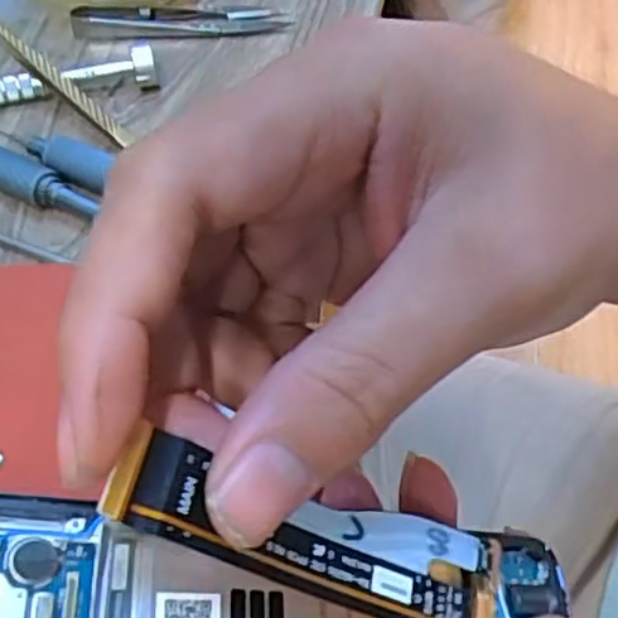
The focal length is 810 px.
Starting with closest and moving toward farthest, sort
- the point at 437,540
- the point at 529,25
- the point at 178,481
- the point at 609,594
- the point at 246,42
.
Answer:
1. the point at 178,481
2. the point at 437,540
3. the point at 609,594
4. the point at 246,42
5. the point at 529,25

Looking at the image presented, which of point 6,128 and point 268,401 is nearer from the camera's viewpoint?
point 268,401

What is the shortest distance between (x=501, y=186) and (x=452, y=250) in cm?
1.6

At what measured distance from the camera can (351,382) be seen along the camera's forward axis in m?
0.144

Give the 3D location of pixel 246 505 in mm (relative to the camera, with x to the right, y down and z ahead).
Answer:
(-11, 34, 138)

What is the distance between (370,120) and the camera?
0.149 meters

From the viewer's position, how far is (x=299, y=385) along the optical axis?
14.4cm

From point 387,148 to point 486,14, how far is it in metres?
1.552

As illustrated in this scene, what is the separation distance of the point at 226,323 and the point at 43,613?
6.8cm

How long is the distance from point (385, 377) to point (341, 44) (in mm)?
61

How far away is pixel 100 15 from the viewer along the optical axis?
39.4 centimetres

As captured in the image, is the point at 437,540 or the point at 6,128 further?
the point at 6,128

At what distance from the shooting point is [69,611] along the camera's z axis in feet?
0.492

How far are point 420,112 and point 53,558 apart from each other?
0.109 metres

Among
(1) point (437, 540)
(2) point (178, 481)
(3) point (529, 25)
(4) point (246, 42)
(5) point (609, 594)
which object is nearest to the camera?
(2) point (178, 481)

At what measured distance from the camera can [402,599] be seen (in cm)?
16.1

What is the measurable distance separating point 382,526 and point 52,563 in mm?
65

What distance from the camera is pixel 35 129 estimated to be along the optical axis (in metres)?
0.363

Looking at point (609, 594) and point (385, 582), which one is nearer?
point (385, 582)

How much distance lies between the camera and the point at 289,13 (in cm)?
41.0

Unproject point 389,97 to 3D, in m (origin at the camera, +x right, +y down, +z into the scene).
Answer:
(0.015, -0.039, 0.150)

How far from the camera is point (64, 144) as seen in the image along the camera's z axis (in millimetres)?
333

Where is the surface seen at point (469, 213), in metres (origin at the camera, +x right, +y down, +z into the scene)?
(0.030, -0.018, 0.150)
